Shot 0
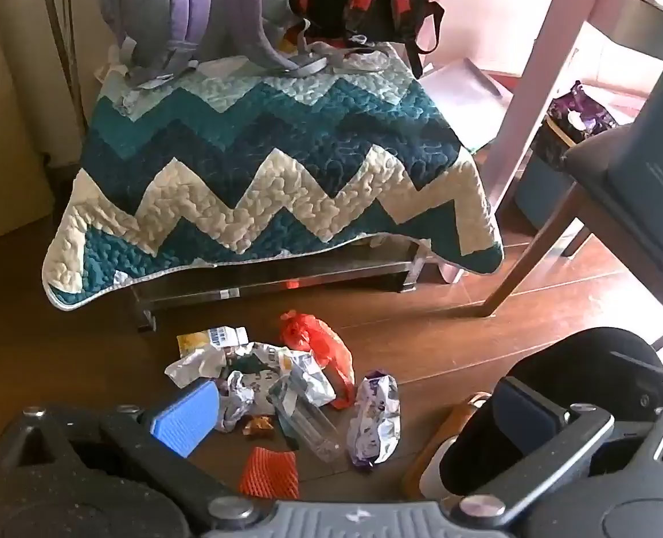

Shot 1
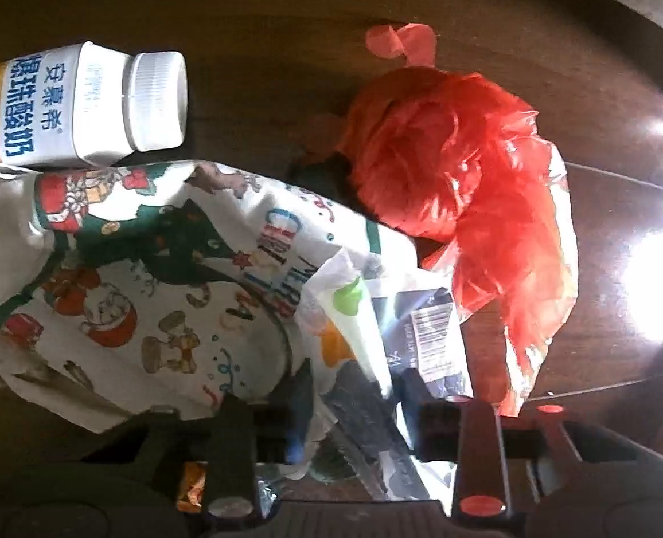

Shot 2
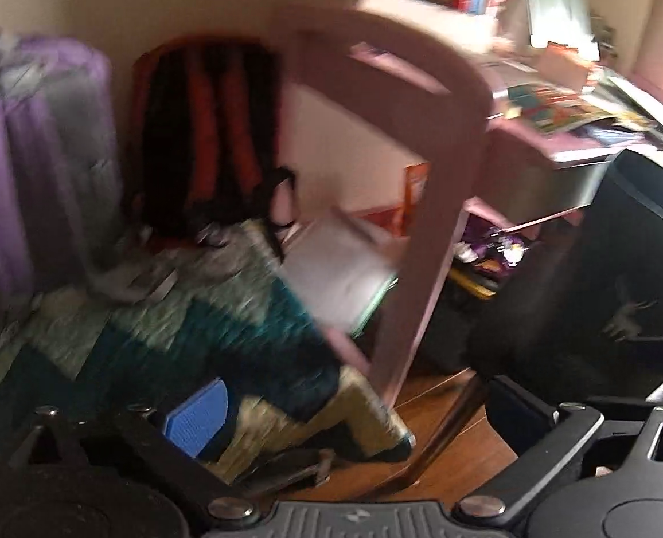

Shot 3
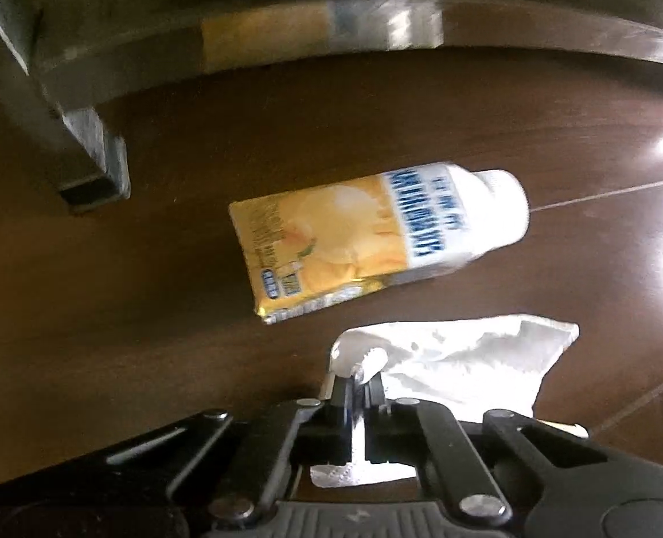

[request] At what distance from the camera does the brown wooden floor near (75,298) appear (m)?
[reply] 0.199
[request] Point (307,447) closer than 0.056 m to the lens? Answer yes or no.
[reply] no
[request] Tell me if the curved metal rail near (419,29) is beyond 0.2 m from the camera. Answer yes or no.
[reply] no
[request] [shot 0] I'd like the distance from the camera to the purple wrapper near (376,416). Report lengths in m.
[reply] 0.712
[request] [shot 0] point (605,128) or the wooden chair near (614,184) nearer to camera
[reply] wooden chair near (614,184)
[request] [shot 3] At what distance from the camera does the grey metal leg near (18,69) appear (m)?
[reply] 0.102
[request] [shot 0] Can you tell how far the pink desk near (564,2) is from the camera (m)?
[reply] 0.452
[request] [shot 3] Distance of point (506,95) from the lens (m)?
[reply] 0.258
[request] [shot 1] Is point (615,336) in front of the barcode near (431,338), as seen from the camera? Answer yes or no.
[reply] no
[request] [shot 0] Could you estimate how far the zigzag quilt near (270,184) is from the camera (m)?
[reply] 0.586
